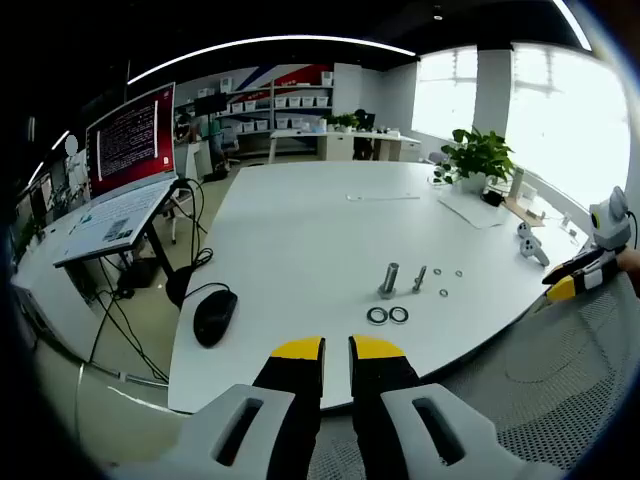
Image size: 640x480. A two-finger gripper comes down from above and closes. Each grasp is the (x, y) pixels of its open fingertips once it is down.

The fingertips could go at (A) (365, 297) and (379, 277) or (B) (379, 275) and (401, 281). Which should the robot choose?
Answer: B

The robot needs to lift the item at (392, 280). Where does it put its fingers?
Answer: [[379, 268], [401, 291]]

